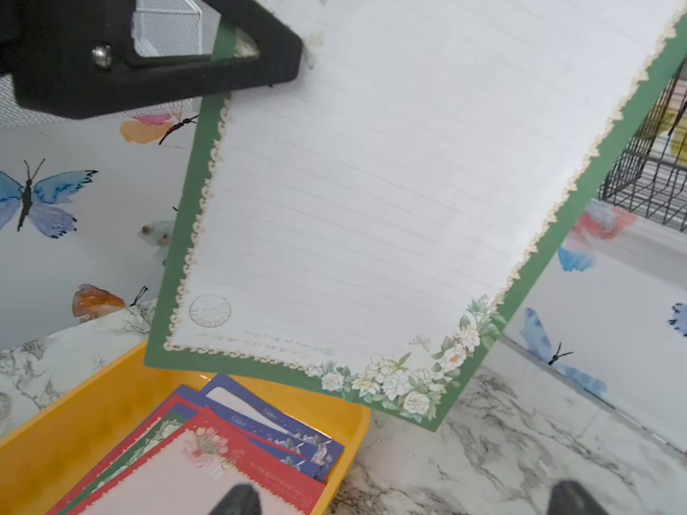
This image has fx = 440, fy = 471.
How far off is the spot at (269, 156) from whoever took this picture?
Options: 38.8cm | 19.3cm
19.3cm
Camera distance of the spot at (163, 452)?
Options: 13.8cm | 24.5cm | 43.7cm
43.7cm
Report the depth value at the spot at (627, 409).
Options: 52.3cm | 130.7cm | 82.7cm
52.3cm
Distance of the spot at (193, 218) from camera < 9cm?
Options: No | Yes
No
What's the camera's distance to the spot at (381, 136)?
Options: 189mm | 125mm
189mm
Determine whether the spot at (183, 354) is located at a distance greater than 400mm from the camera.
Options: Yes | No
No
